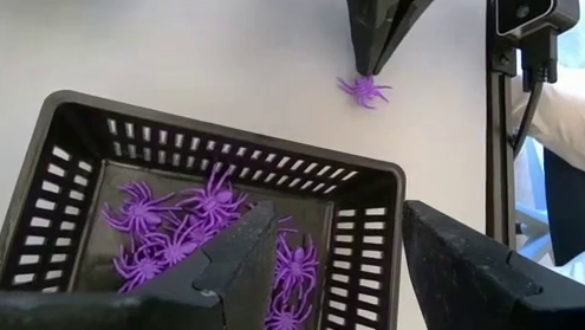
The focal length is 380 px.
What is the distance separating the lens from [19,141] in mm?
191

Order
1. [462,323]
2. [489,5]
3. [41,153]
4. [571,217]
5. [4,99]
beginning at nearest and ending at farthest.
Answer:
[462,323], [41,153], [4,99], [489,5], [571,217]

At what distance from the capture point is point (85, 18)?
212 millimetres

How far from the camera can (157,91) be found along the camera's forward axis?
0.717 feet

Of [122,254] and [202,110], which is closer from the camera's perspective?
[122,254]

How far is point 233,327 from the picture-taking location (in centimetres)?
6.7

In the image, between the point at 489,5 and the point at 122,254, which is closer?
the point at 122,254

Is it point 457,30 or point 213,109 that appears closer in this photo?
point 213,109

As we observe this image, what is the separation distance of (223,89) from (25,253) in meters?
0.133

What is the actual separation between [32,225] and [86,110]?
49mm

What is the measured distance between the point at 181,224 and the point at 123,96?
0.259ft

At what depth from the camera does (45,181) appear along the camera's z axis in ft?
0.491

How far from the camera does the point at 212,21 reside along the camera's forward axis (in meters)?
0.237

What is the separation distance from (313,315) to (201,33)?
18.0 cm

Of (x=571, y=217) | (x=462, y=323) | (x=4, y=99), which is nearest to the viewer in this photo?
(x=462, y=323)

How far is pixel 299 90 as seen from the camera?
249mm

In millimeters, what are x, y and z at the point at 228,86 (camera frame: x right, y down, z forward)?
(-39, -48, 234)

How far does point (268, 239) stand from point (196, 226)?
0.121 m

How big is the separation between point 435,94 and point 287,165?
15.5 cm

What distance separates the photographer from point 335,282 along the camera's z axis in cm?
21.5

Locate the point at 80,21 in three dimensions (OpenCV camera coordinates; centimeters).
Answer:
(-11.9, -8.0, 21.1)

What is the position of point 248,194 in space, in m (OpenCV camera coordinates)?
(-0.025, 0.017, 0.218)

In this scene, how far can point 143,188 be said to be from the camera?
199 millimetres
